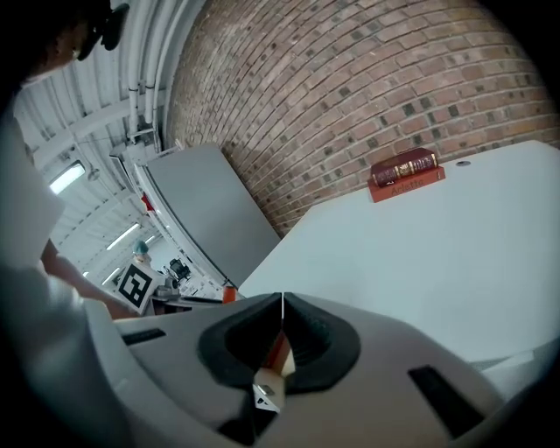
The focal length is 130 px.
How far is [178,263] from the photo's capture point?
463.9 centimetres

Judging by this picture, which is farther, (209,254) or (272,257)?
(209,254)

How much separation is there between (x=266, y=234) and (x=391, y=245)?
827 millimetres

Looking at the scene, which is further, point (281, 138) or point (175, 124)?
point (175, 124)

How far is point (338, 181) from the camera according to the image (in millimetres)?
613

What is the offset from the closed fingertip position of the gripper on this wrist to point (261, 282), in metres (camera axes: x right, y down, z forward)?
(-0.060, 0.122, 0.292)

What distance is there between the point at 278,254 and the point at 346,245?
26.0 centimetres

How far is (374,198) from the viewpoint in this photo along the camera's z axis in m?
0.383

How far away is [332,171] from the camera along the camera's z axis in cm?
60.0

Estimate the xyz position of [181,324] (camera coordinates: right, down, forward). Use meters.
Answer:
(-0.050, 0.048, 0.047)

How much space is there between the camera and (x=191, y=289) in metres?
2.752

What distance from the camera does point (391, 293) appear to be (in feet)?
0.505

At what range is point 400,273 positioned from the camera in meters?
0.168

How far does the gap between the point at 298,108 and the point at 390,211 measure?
23.23 inches

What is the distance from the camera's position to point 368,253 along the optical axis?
0.250 m

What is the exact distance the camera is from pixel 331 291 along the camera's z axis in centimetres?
23.0

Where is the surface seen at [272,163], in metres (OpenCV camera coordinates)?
(-0.059, -0.392, 0.761)

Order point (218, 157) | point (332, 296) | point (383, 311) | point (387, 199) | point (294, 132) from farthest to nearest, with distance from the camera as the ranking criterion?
point (218, 157)
point (294, 132)
point (387, 199)
point (332, 296)
point (383, 311)

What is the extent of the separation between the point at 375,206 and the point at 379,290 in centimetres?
29.8

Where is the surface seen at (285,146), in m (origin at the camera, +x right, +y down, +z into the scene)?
(0.019, -0.437, 0.652)

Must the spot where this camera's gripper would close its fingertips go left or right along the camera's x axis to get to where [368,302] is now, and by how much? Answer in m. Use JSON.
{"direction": "right", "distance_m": 0.141}

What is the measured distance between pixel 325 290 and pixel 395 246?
0.553 feet

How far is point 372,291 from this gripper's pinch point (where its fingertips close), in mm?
177

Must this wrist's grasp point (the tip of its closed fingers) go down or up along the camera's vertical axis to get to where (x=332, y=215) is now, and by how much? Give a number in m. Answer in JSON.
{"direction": "up", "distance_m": 0.099}

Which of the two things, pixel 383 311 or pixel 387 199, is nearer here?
pixel 383 311

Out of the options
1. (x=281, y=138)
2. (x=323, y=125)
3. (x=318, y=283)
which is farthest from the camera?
(x=281, y=138)

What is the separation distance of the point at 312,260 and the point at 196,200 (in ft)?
2.354
